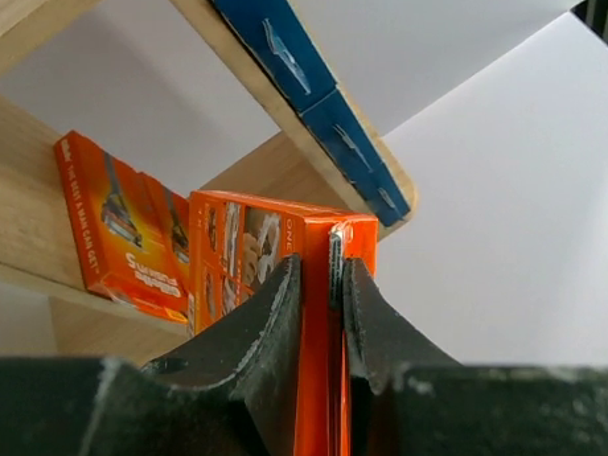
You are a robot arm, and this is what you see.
Q: Could you check which is nearer to the camera, point (73, 213) or point (417, 123)?
A: Point (73, 213)
Q: What's the distance to point (155, 188) from the camera position?
A: ~60 centimetres
Q: Camera-to-point (551, 139) range?
A: ~85 centimetres
